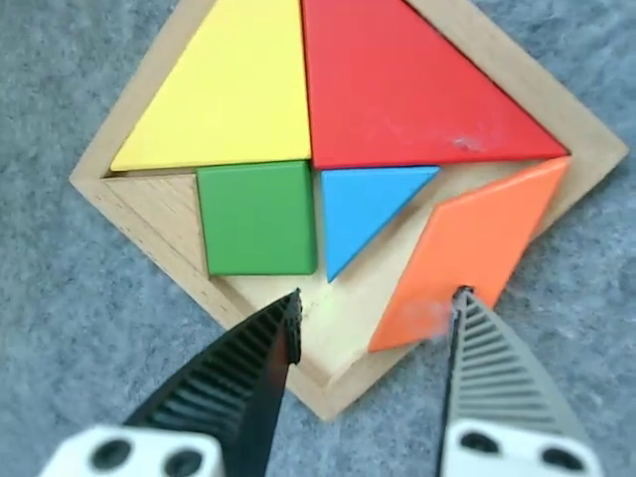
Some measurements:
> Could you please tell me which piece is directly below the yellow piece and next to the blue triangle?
The green square
> Is the orange parallelogram at pixel (472, 253) at less than 0.3 meters from the camera? Return JSON.
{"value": true}
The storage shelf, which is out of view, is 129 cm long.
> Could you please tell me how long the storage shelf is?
The storage shelf is 129 cm long.
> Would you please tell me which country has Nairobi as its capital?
Nairobi is the capital of Kenya.
> Checking: how far is the spot at pixel (421, 224) from my camera right now (m)? No need to be exact. Return JSON.
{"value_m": 0.14}
> Give me the range from the camera to the yellow triangle at pixel (234, 99). I need it in m. No need to be exact. Return JSON.
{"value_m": 0.13}
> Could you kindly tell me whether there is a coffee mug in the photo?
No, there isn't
> Can you estimate how far the spot at pixel (239, 112) is from the green square at pixel (259, 220) (m)? No need to be exact. Return JSON.
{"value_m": 0.03}
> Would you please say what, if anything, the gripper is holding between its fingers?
Nothing is held between them
